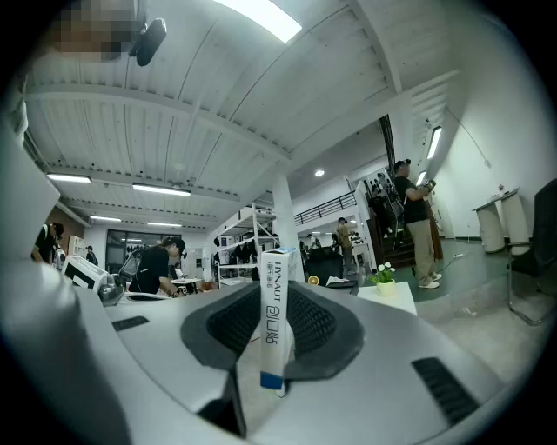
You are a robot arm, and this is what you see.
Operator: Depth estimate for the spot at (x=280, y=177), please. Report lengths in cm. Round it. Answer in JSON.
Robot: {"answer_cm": 250}
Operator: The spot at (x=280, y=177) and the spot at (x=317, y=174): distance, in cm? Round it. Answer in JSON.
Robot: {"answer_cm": 591}
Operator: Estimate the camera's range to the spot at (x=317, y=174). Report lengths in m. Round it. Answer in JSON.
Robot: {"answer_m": 7.56}
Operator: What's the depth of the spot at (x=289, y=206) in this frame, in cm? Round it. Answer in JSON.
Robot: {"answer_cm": 239}
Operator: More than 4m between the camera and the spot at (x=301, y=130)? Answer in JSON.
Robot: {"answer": false}
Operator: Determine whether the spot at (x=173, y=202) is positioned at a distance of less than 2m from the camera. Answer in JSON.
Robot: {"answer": false}
